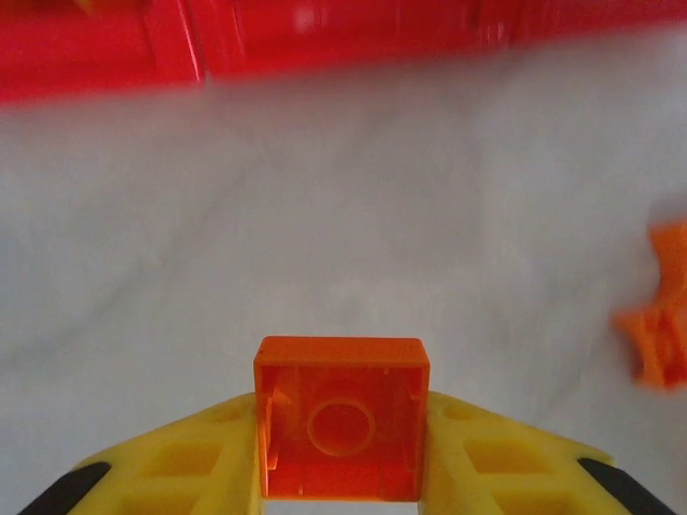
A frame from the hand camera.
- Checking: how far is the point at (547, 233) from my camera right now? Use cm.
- About 19 cm.
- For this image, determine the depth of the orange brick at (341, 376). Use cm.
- Depth: 9 cm.
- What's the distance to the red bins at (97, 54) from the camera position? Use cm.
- Roughly 15 cm from the viewpoint.
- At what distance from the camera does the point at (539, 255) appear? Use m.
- Maybe 0.19 m.
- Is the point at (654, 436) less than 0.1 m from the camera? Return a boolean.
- false
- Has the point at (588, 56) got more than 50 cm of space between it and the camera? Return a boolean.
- false
